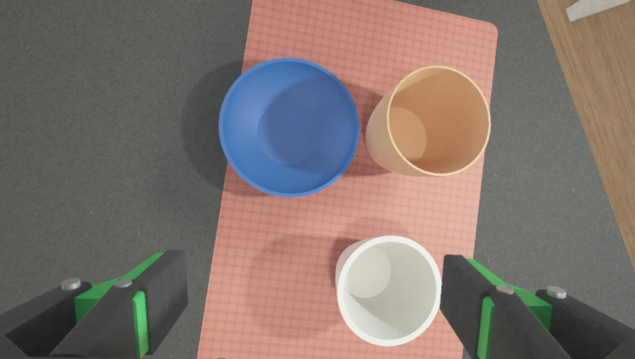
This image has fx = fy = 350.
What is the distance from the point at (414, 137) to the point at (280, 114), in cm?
14.6 cm

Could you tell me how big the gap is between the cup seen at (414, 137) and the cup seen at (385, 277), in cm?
5.5 cm

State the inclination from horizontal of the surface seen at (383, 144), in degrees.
88 deg

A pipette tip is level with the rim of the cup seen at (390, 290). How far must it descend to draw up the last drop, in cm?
7.2 cm

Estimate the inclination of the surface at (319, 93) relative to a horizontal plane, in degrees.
43 deg

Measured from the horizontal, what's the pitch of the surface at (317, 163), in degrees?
39 deg

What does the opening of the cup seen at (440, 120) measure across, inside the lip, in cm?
8.7 cm

